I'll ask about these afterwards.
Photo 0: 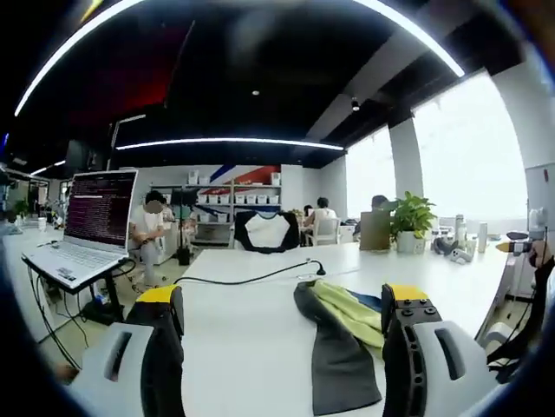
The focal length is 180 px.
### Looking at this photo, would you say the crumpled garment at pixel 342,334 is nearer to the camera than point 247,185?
Yes.

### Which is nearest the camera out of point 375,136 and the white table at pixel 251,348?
The white table at pixel 251,348.

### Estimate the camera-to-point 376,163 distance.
341 centimetres.

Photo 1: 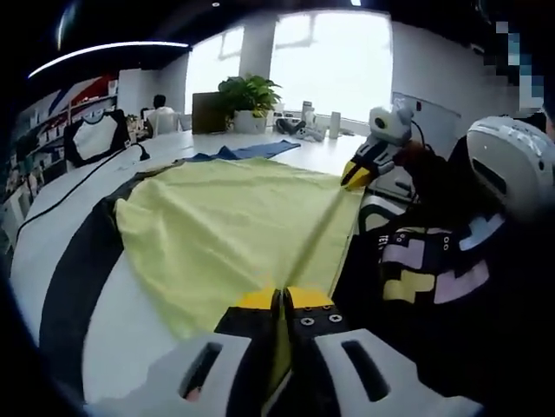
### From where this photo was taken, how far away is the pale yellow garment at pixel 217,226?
19 centimetres.

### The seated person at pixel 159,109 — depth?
201 centimetres.

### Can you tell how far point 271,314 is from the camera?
8 centimetres.

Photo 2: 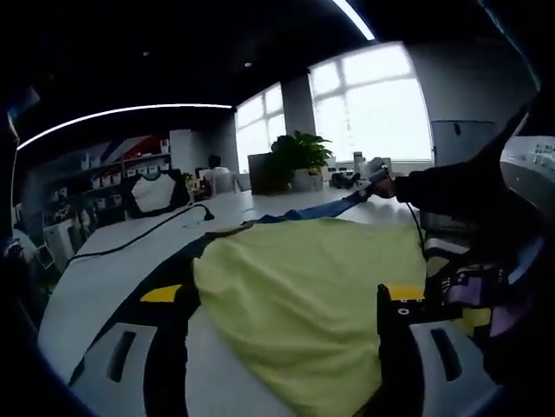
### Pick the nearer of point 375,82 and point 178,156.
Point 375,82.

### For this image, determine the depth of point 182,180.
110 centimetres.

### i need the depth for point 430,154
166 centimetres.

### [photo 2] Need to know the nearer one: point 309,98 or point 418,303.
Point 418,303.

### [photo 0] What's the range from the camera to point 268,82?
222 centimetres.

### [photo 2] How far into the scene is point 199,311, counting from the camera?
17 centimetres.

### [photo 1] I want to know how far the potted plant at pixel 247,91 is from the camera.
83 centimetres.

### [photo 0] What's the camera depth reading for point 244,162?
552 centimetres.

